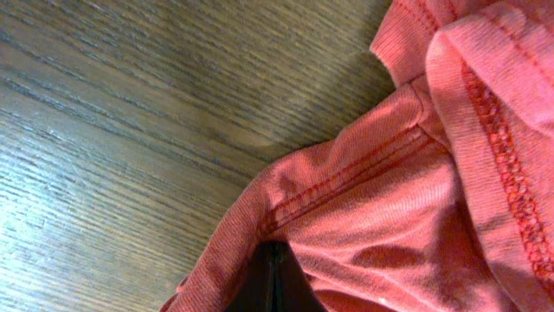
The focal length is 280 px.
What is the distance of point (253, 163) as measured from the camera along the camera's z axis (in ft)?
0.327

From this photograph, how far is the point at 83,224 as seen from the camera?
0.322 ft

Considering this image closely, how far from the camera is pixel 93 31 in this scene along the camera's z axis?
0.086 meters

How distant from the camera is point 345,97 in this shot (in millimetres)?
98

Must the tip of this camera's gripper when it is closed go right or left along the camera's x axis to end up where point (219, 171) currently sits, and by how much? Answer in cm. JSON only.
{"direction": "left", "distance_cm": 2.0}

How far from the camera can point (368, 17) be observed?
94 millimetres

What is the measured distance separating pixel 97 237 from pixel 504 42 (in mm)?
145

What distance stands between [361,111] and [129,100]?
79mm

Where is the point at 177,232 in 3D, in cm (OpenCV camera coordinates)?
(-3.6, 2.8, 10.2)

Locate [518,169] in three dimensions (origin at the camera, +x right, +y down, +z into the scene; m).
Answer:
(0.078, 0.004, 0.090)

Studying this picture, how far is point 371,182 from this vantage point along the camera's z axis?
0.313 feet

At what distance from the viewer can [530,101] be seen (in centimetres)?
8.3

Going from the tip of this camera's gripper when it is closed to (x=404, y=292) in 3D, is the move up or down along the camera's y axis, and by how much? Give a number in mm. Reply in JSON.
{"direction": "down", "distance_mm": 18}

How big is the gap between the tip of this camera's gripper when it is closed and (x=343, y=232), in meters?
0.025

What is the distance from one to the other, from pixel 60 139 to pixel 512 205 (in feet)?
0.497

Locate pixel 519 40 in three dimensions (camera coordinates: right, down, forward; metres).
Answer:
(0.069, -0.033, 0.079)

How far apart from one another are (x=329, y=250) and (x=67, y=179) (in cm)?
9.3

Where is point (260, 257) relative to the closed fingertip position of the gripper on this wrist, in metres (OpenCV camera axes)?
(-0.004, -0.005, -0.016)

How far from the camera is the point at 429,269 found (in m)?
0.103

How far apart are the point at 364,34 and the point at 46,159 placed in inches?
4.51

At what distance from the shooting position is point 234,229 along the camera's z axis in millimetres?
92

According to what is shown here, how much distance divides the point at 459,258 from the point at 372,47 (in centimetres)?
8.3
